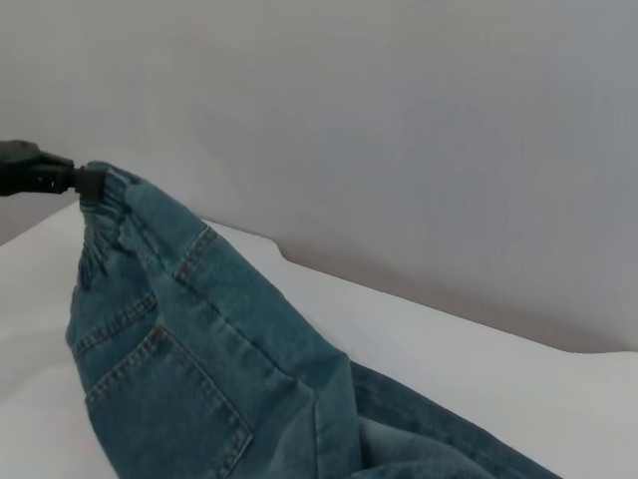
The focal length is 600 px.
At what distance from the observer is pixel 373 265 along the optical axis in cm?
60.8

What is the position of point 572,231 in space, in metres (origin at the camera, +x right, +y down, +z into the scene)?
(0.186, -0.008, 0.457)

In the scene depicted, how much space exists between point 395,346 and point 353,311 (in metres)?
0.064

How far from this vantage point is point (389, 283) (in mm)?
609

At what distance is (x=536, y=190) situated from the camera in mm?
454

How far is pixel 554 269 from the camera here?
1.593ft

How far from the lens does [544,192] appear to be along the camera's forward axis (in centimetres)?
45.2

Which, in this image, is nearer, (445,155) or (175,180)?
(445,155)

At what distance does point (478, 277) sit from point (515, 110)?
6.51 inches

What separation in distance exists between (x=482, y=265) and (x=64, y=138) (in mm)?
582

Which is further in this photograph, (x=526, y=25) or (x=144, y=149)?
(x=144, y=149)

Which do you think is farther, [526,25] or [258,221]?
[258,221]

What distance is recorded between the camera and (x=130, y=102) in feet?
2.236

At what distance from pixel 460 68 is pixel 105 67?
1.374 ft

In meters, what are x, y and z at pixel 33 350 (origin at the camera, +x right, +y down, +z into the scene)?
(-0.294, 0.110, 0.613)

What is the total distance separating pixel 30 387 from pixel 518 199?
1.530 ft

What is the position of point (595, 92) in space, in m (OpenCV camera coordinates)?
(0.173, -0.096, 0.392)

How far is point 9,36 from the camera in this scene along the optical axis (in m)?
0.739

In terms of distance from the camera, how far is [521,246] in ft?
1.614

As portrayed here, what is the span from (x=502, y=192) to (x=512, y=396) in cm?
15.4

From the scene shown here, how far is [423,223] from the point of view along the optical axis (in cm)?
53.8
